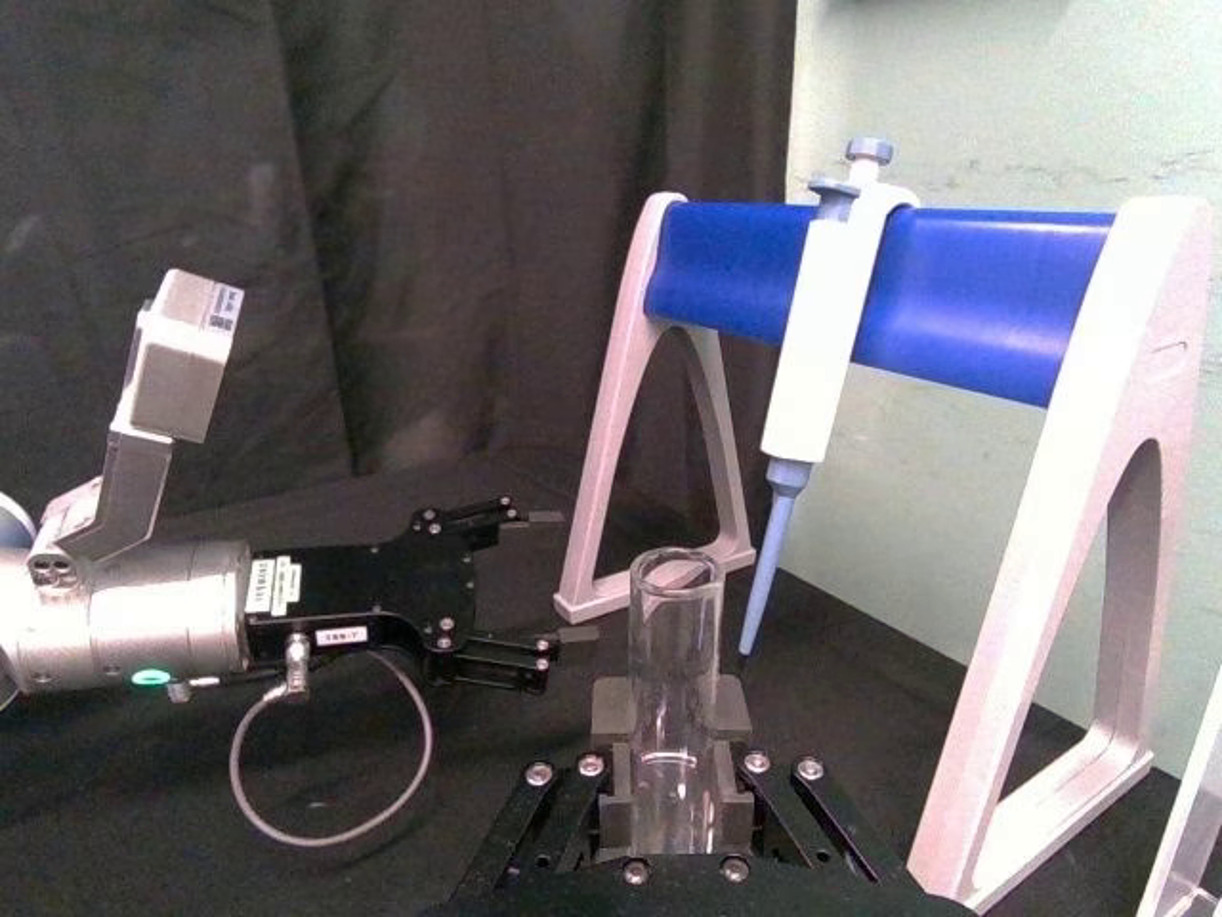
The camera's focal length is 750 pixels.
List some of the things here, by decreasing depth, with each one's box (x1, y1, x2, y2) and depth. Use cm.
1. white and blue pipette: [739, 138, 918, 655], 30.8 cm
2. blue and white rack: [556, 176, 1211, 909], 24.6 cm

